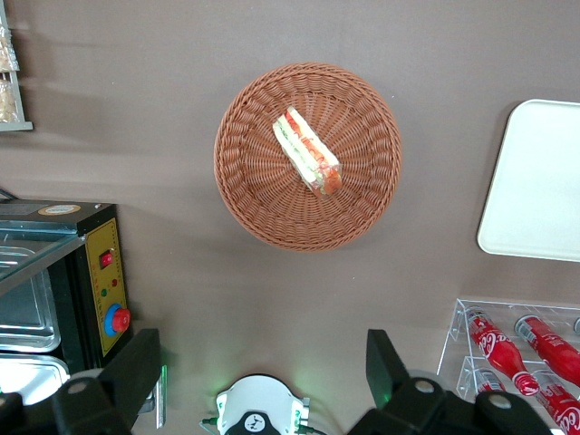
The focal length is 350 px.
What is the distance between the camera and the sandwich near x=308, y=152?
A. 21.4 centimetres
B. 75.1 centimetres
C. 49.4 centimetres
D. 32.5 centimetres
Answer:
C.
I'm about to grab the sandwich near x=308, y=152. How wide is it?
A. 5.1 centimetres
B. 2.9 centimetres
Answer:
A.
